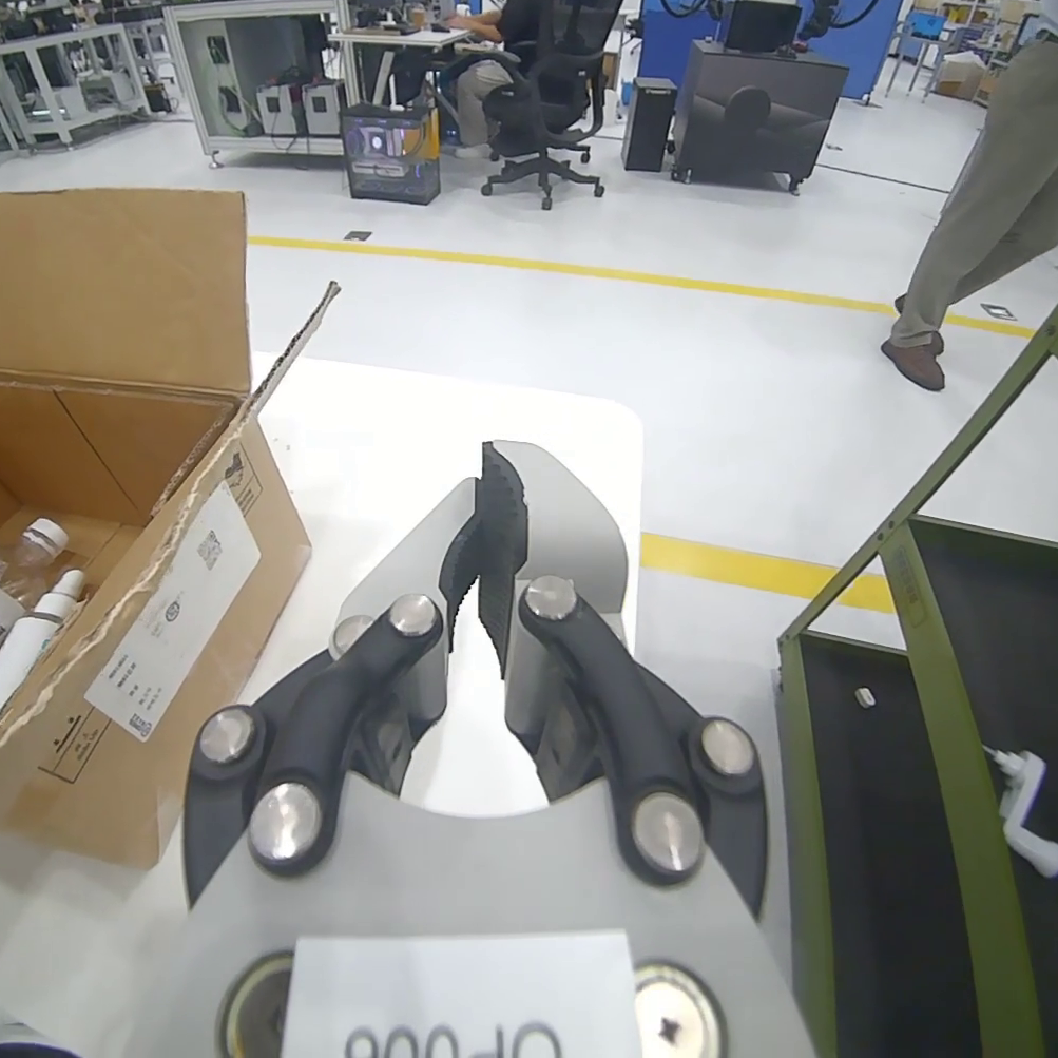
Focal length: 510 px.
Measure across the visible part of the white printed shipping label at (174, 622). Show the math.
Real size ≈ 13.1 cm
Opposite edges: (113, 721), (242, 514)
Size in the image = √((242 − 113)² + (721 − 514)²) = 244 px
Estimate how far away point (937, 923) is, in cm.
58.9
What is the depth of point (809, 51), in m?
2.576
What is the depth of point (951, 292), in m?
1.447
